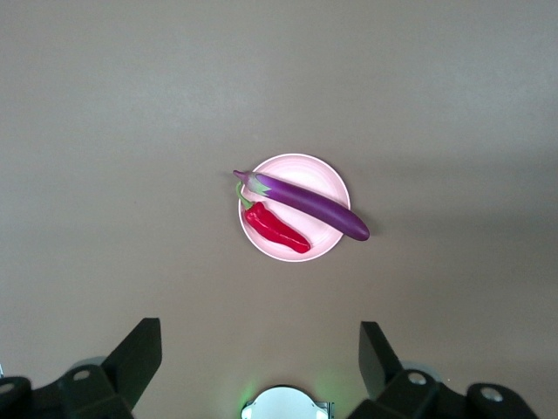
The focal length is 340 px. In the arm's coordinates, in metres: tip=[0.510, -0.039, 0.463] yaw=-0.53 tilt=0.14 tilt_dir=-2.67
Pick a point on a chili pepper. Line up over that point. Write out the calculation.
Chili pepper: pixel (264, 222)
Going straight down, the gripper lands at: (293, 199)
Offset right in the picture ≈ -0.054 m
Offset up in the picture ≈ -0.043 m
Picture right, in the arm's axes = (cos(yaw), sin(yaw)) = (cos(-0.53), sin(-0.53)) = (0.863, -0.506)
Picture up, in the arm's axes = (-sin(yaw), cos(yaw)) = (0.506, 0.863)
Move = offset right × picture right + offset up × picture up = -0.054 × (0.863, -0.506) + (-0.043) × (0.506, 0.863) = (-0.068, -0.010) m
Goal = tip + move = (0.510, -0.039) + (-0.068, -0.010) = (0.442, -0.049) m
Length of the move = √((-0.068)² + (-0.010)²) = 0.069 m
Lined up before the move (within 0.02 m)? 0.069 ≥ 0.02, so no
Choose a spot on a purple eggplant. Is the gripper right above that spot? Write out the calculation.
Purple eggplant: pixel (302, 200)
Going straight down, the gripper lands at: (293, 199)
Offset right in the picture ≈ 0.014 m
Offset up in the picture ≈ -0.001 m
Picture right, in the arm's axes = (cos(yaw), sin(yaw)) = (cos(-0.53), sin(-0.53)) = (0.863, -0.506)
Picture up, in the arm's axes = (-sin(yaw), cos(yaw)) = (0.506, 0.863)
Move = offset right × picture right + offset up × picture up = 0.014 × (0.863, -0.506) + (-0.001) × (0.506, 0.863) = (0.012, -0.008) m
Goal = tip + move = (0.510, -0.039) + (0.012, -0.008) = (0.522, -0.047) m
Length of the move = √(0.012² + (-0.008)²) = 0.014 m
Lined up (within 0.02 m)? 0.014 < 0.02, so yes
